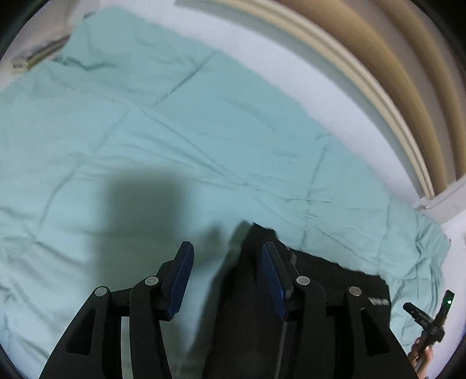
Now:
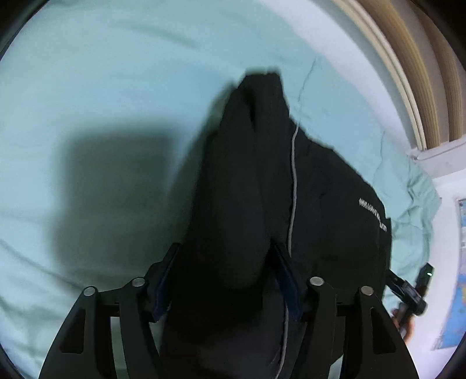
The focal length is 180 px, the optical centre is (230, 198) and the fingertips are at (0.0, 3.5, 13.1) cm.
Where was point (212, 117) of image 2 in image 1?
[232, 251]
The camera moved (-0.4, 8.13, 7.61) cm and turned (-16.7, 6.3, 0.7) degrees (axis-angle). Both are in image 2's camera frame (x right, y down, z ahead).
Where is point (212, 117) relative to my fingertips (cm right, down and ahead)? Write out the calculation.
Same point in image 1: (232, 251)
Lens distortion: too large to triangulate
Depth ≈ 20.4 cm
Right of the camera ≈ -2.2 cm
Down from the camera ≈ -9.9 cm
From the fingertips = (right, down, depth) - fingertips = (-2.2, -9.9, 20.4) - (0.0, 3.5, 13.1) = (-2.2, -13.4, 7.3) cm
Would the fingertips close on that exact spot? no
